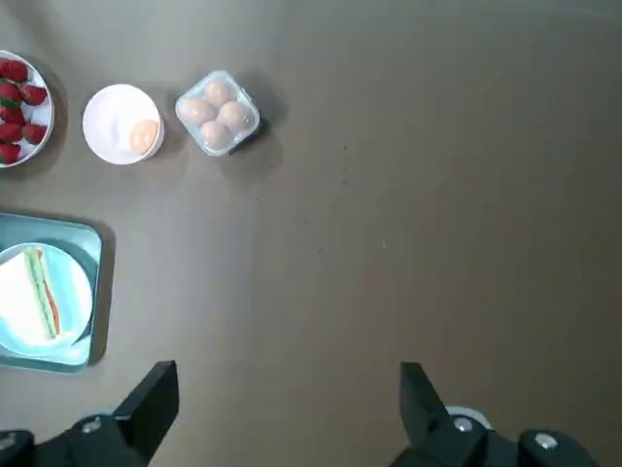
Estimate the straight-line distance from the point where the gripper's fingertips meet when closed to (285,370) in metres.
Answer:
0.50

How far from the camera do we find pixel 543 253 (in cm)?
60.2

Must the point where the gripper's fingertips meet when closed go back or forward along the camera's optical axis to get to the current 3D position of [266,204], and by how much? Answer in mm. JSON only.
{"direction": "forward", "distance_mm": 453}

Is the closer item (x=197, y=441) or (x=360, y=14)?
(x=360, y=14)

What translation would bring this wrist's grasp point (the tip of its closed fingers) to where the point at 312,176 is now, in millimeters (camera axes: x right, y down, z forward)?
(9, -148, 449)

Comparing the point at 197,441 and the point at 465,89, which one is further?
the point at 197,441

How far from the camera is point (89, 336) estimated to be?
0.62 m

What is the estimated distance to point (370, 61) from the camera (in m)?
0.59

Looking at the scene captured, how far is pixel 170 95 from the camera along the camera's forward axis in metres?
0.60

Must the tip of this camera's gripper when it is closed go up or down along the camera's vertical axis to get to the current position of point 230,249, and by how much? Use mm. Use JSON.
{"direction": "up", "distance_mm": 31}

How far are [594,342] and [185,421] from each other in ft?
2.26

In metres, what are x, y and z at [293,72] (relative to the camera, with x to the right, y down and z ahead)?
(-0.031, -0.259, 0.596)

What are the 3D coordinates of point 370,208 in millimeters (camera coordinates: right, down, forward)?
(94, -42, 605)

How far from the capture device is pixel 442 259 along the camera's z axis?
607 mm

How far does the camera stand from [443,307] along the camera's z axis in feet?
2.00

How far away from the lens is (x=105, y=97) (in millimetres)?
578

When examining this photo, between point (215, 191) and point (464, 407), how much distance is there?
1.778 ft

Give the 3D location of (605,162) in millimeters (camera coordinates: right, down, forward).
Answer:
(466, -115, 592)

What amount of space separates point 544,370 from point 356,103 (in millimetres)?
532

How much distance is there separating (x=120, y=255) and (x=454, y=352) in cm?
57.3

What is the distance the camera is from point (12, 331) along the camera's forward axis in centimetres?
61.1

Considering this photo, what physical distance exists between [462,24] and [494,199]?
0.919 feet

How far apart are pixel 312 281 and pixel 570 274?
418 millimetres

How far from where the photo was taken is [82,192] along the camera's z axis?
614 millimetres
